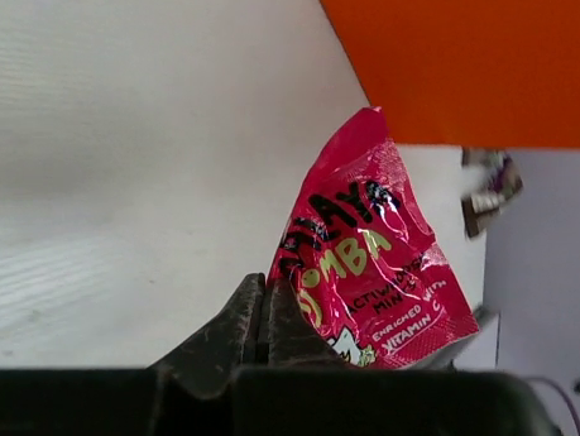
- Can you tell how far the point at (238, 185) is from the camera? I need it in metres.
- 0.324 m.
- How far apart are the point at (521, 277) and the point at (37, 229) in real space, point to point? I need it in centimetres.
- 73.3 cm.
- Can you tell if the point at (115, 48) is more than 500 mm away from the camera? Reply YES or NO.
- NO.
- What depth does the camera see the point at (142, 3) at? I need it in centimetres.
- 25.7 cm.
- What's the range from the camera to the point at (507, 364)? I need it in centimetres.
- 82.1 cm.
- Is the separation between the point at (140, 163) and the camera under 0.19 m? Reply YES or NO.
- NO.
